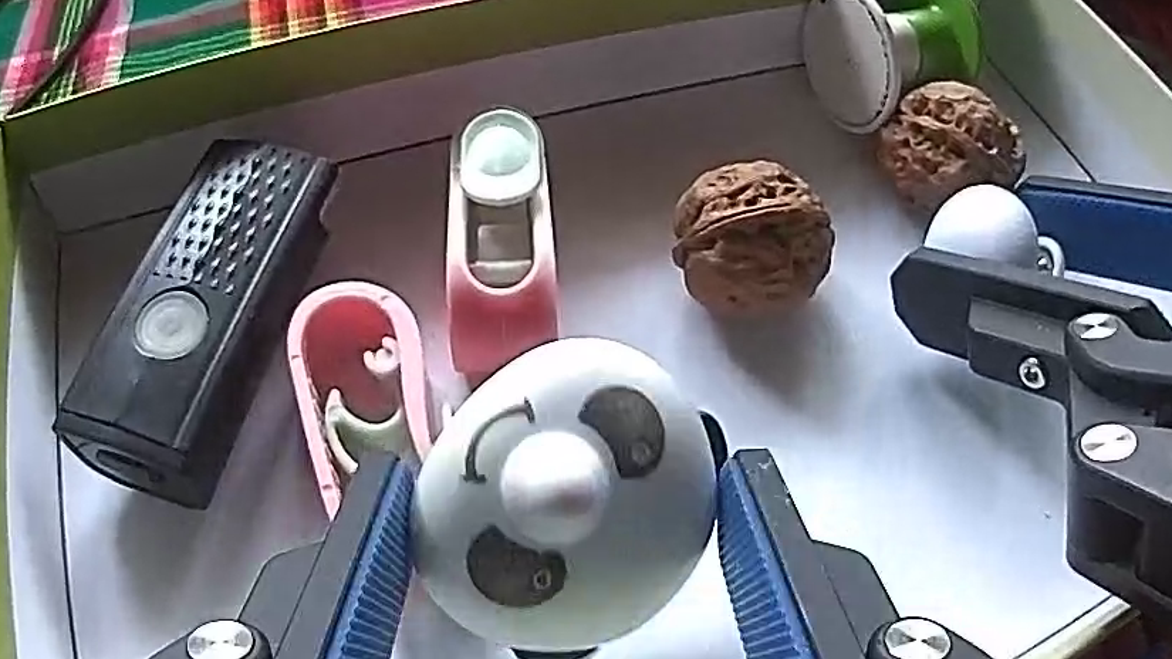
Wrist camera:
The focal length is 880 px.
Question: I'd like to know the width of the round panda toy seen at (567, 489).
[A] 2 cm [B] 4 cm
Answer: B

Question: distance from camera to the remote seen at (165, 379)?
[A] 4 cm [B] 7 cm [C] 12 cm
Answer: C

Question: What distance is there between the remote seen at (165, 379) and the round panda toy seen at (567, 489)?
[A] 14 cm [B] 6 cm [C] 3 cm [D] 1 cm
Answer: B

